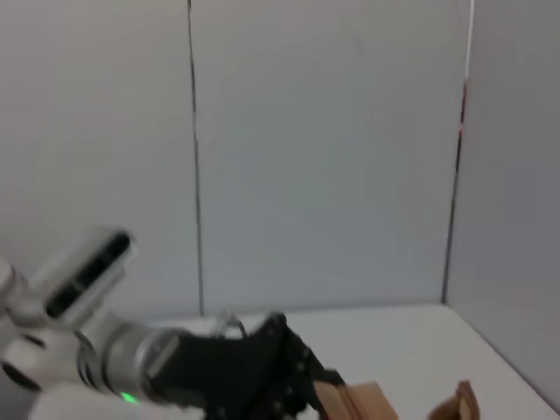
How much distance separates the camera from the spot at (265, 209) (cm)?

I'd estimate 81.2 centimetres.

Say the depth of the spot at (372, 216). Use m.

I'd estimate 0.843 metres.

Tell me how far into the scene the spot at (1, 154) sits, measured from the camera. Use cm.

That's 73.2 centimetres.

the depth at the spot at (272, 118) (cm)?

It's 77.4 centimetres away.

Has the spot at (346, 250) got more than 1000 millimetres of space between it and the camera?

No.

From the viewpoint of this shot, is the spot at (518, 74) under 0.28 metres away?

No.

